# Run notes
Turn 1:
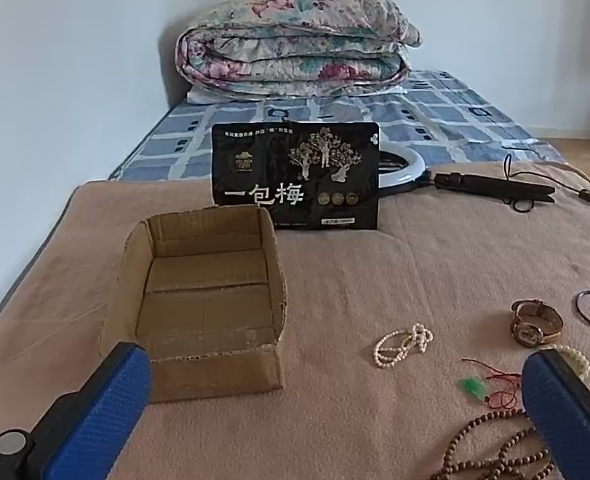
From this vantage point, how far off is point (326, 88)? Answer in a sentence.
Along the camera's viewing axis, point (326, 88) is 1.3 meters out.
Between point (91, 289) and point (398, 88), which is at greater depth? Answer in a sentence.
As for point (91, 289) and point (398, 88), the farther away is point (398, 88).
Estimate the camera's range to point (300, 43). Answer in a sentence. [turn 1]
Judging by eye, point (300, 43) is 1.2 meters from the camera.
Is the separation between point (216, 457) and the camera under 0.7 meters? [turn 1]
yes
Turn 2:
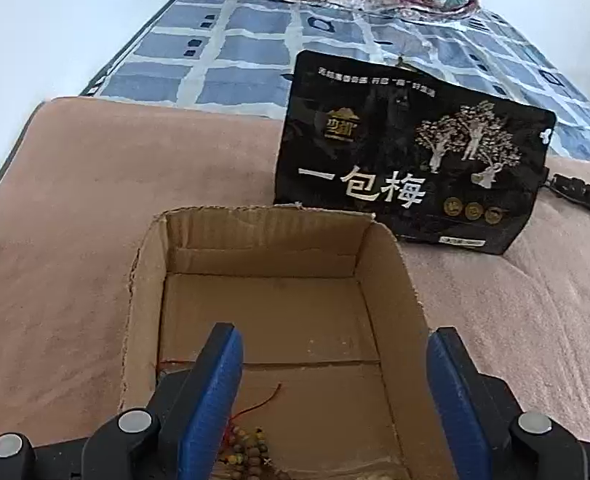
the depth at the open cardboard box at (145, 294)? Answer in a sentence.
The camera is separated from the open cardboard box at (145, 294) by 0.3 meters.
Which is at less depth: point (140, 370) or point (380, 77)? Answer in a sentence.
Comparing point (140, 370) and point (380, 77), the smaller distance from the camera belongs to point (140, 370).
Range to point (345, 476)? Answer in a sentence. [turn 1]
The z-distance from the camera to point (345, 476) is 0.3 meters.
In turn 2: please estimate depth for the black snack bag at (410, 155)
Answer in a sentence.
In camera coordinates, the black snack bag at (410, 155) has a depth of 0.4 meters.
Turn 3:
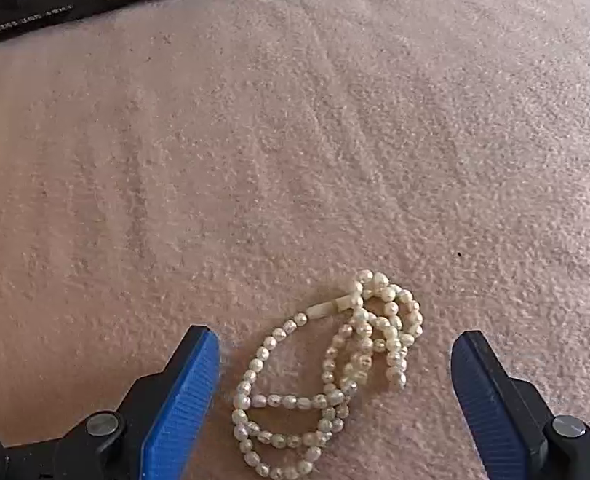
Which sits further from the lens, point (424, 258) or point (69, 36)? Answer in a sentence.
Comparing point (69, 36) with point (424, 258), the object at greater depth is point (69, 36).
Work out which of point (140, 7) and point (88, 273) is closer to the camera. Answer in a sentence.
Of point (140, 7) and point (88, 273), the lower depth value goes to point (88, 273).
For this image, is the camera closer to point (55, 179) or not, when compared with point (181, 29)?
yes
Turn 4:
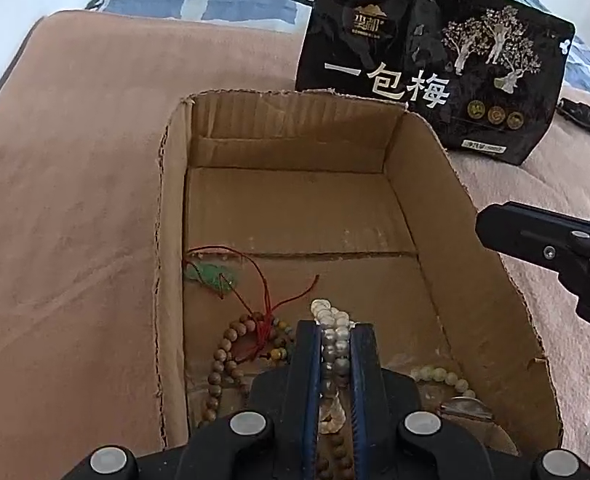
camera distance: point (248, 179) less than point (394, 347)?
no
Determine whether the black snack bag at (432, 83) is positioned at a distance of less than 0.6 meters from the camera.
yes
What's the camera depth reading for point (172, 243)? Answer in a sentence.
The camera's distance to point (172, 243) comes out to 0.2 meters.
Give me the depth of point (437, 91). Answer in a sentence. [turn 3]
From where the picture was taken, point (437, 91) is about 0.2 meters away.
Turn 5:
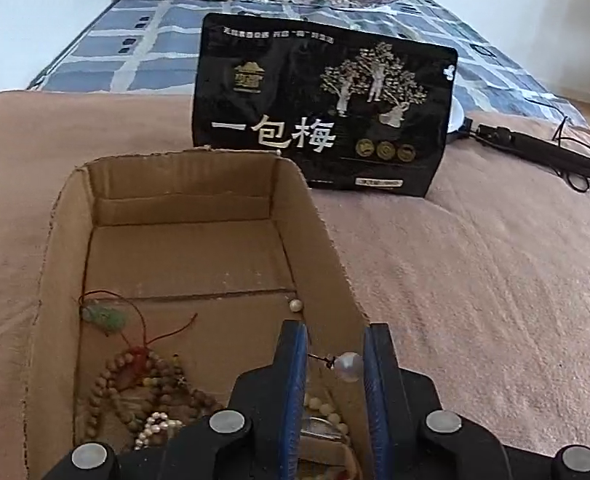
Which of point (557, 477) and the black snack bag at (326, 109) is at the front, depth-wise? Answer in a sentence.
Measured from the camera, the closer of point (557, 477) and the black snack bag at (326, 109) is point (557, 477).
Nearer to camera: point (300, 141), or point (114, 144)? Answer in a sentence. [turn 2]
Of the two, point (300, 141) and point (114, 144), the one nearest the camera is point (300, 141).
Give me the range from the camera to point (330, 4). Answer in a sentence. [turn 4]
The distance from the camera to point (330, 4) is 0.3 meters.
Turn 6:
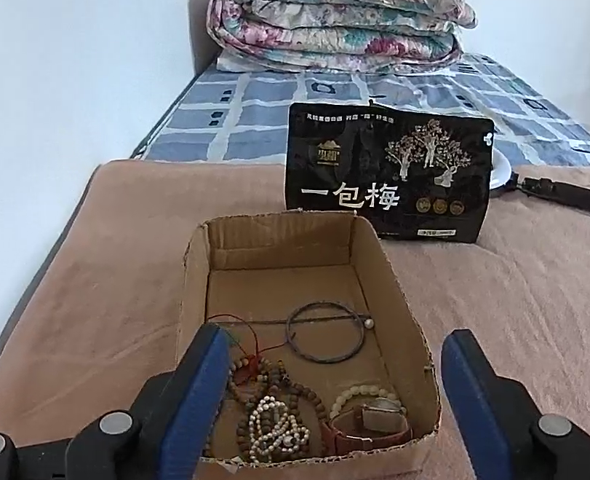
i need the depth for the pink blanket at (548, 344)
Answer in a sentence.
Relative to the camera, the pink blanket at (548, 344) sits at a depth of 0.4 meters.
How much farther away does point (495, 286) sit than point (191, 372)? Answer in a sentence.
The extra depth of point (495, 286) over point (191, 372) is 0.3 meters.
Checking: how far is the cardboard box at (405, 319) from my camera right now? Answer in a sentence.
In this image, the depth of the cardboard box at (405, 319) is roughly 0.3 meters.
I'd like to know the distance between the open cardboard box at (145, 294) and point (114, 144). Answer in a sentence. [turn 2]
The distance of the open cardboard box at (145, 294) from point (114, 144) is about 0.2 meters.
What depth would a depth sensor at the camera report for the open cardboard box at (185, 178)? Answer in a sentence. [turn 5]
The open cardboard box at (185, 178) lies at roughly 0.3 meters from the camera.
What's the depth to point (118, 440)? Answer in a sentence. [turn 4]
The picture puts point (118, 440) at a depth of 0.2 meters.
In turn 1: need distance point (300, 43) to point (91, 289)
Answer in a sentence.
The Euclidean distance from point (300, 43) to point (91, 289) measures 1.0 meters.
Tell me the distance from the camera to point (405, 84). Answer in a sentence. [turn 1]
Point (405, 84) sits 1.5 meters from the camera.
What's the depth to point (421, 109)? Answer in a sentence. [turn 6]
The distance from the camera to point (421, 109) is 0.9 meters.
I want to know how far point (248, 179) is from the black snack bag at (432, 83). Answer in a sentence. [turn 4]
The estimated distance from the black snack bag at (432, 83) to point (248, 179) is 0.2 meters.
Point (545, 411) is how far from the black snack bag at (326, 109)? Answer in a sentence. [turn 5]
The estimated distance from point (545, 411) to the black snack bag at (326, 109) is 0.3 meters.
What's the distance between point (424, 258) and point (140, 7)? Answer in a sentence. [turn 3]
A straight line from point (424, 258) to point (140, 7) would be 0.2 meters long.
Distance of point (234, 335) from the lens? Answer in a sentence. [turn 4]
Judging by eye, point (234, 335) is 0.2 meters from the camera.
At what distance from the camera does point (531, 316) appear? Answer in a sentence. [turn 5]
The scene depth at point (531, 316) is 0.3 meters.
